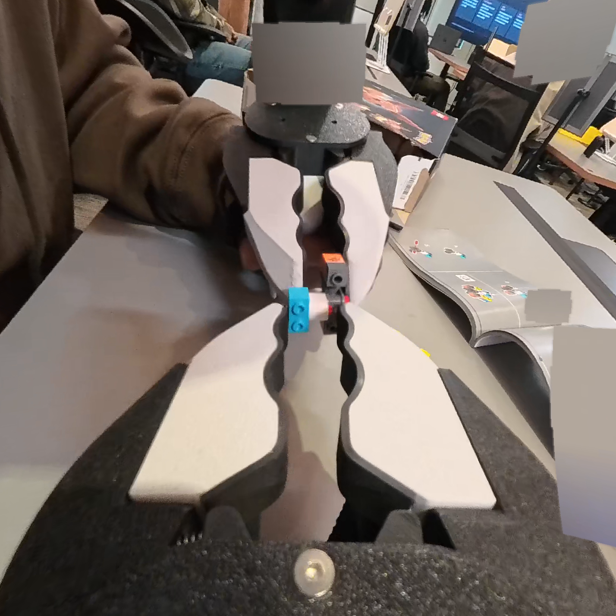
Input: What's the depth to the point at (x=58, y=29)?
[A] 27.1 cm
[B] 52.7 cm
[C] 7.1 cm
[D] 13.9 cm
Output: A
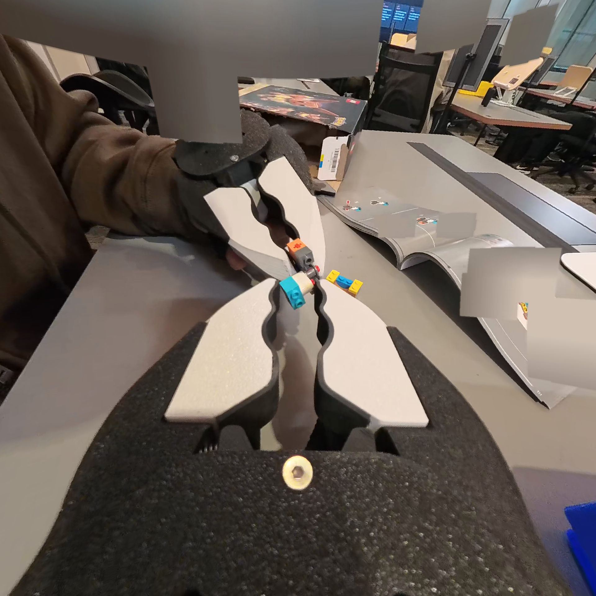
Input: What's the depth to the point at (x=334, y=115)?
[A] 44.7 cm
[B] 27.1 cm
[C] 121.6 cm
[D] 73.7 cm
Output: A
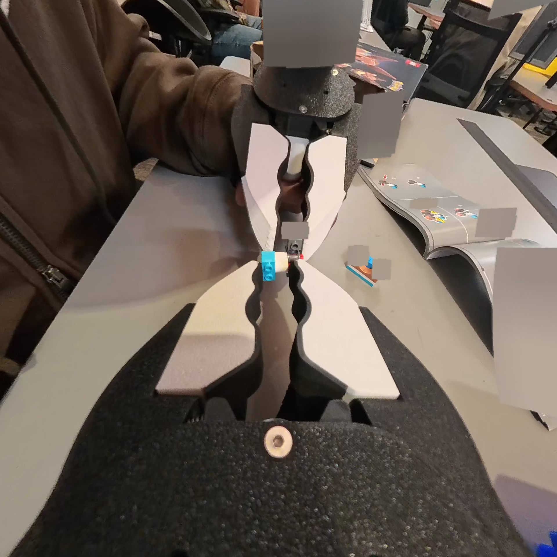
Input: What's the depth to the point at (x=474, y=186)?
[A] 38.4 cm
[B] 82.1 cm
[C] 56.1 cm
Output: A
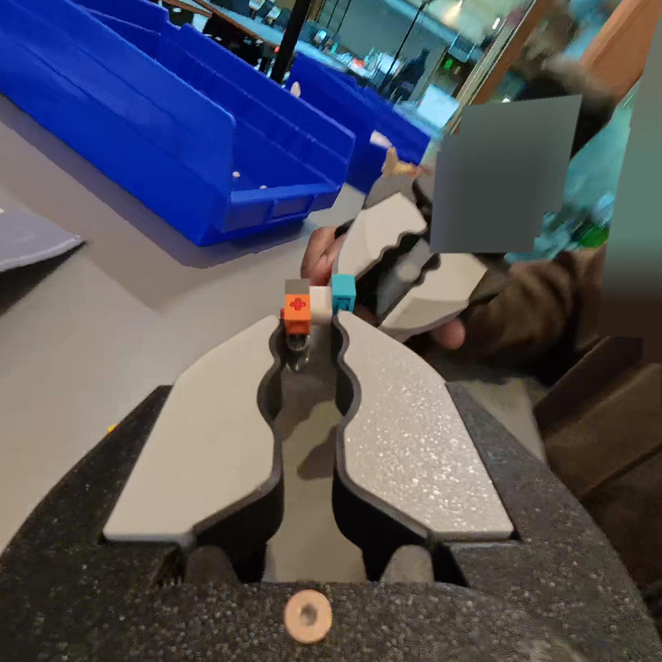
Input: What's the depth to the point at (x=35, y=283)?
[A] 14.9 cm
[B] 21.0 cm
[C] 7.5 cm
[D] 10.6 cm
Output: B
